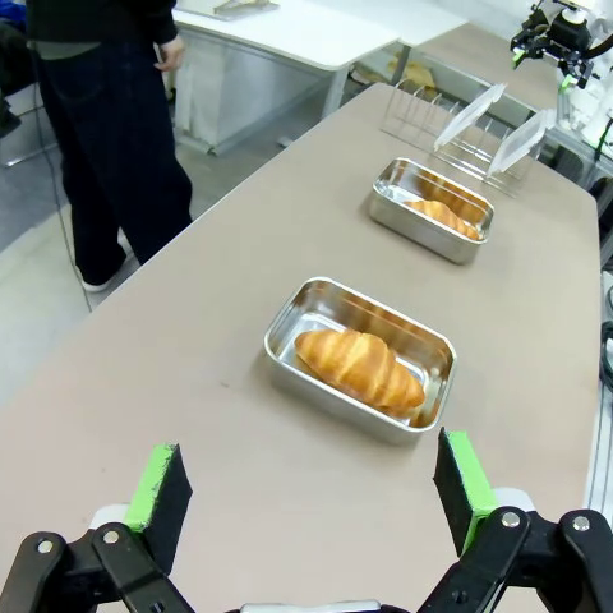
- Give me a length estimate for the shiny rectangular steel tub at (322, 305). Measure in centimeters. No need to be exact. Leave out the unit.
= 19
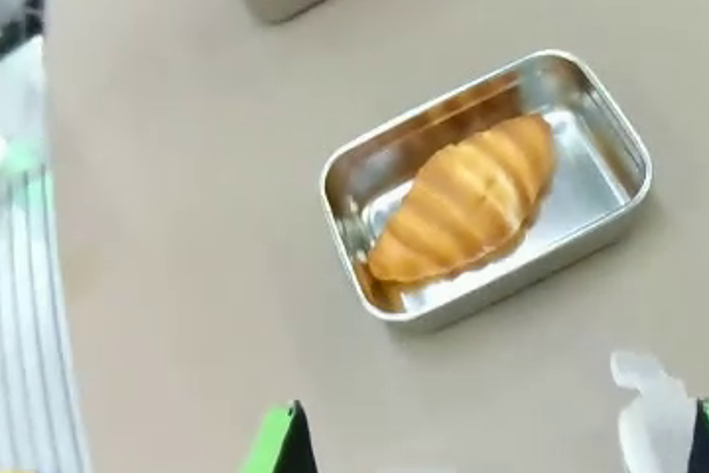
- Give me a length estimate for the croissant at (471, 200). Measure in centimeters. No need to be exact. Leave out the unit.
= 14
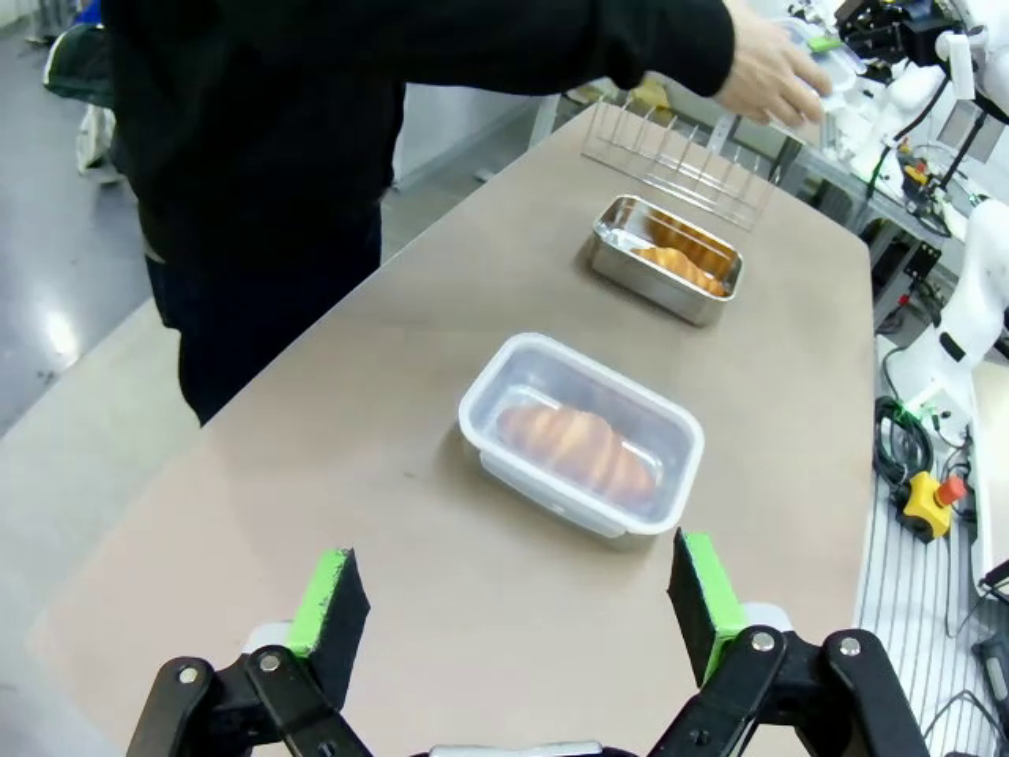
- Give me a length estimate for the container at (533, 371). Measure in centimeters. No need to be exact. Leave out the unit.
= 19
